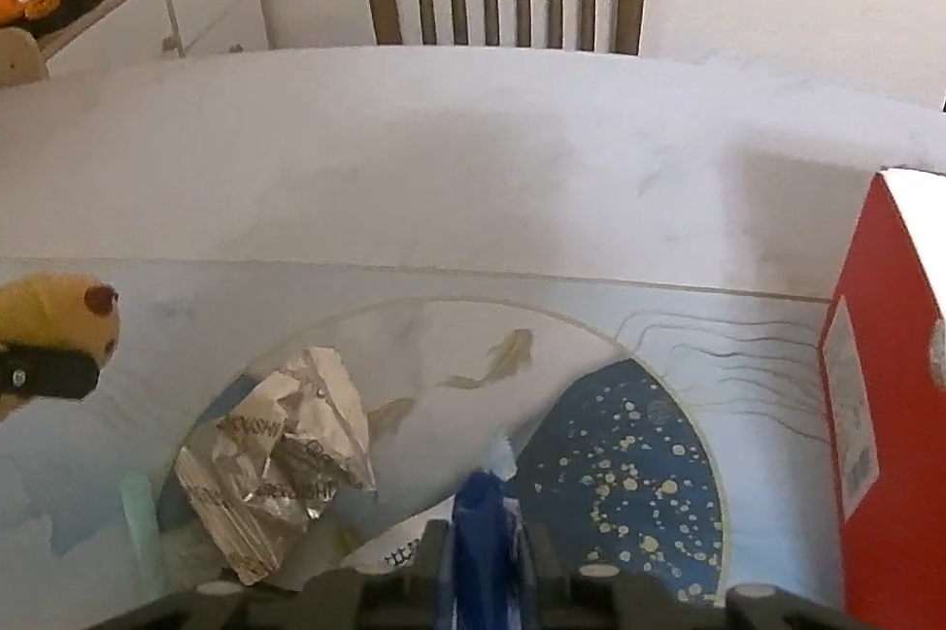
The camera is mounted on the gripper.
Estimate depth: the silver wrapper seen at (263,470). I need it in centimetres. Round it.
26

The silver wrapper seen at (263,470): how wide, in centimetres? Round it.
6

